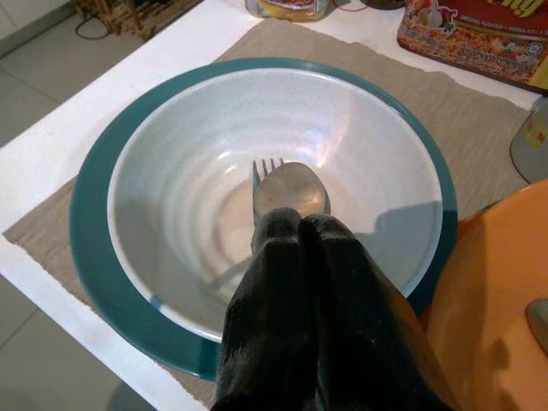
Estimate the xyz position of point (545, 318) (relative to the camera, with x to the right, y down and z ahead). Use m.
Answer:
(0.122, 0.053, 0.155)

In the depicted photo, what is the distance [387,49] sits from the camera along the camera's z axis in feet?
1.09

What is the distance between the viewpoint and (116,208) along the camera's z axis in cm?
15.0

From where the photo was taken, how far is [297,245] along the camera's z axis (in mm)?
76

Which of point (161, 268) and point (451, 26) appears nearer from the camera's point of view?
point (161, 268)

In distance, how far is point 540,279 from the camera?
0.16 m

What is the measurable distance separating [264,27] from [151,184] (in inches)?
9.91

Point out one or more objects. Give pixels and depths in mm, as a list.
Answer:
- spoon (293, 188): 192 mm
- fork (256, 180): 206 mm

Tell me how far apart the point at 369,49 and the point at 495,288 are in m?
0.26

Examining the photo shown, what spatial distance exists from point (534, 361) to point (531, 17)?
0.24 m

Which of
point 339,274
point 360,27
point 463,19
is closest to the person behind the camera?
point 339,274

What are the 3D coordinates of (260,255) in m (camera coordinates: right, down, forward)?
(-0.003, 0.011, 0.073)

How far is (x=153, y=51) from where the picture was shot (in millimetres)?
333

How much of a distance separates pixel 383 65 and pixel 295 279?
307 mm

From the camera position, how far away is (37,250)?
209 millimetres

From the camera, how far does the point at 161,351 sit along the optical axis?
15.8cm

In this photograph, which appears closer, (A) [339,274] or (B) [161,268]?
(A) [339,274]

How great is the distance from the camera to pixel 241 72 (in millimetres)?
188
